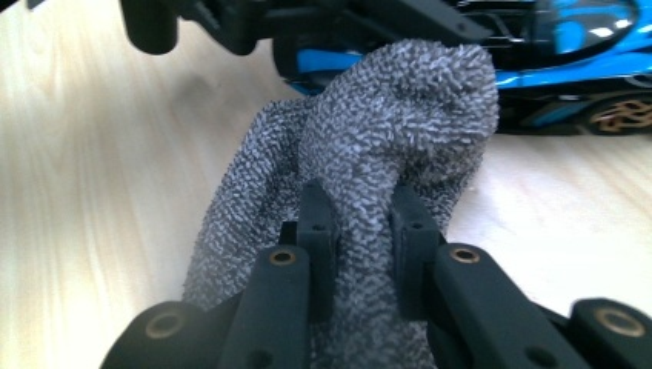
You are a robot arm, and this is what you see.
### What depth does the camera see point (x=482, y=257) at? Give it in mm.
64

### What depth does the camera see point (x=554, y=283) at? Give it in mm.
100

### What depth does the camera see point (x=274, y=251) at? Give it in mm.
66

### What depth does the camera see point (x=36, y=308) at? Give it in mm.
155

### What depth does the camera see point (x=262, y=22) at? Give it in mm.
80

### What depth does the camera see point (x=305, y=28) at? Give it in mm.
89

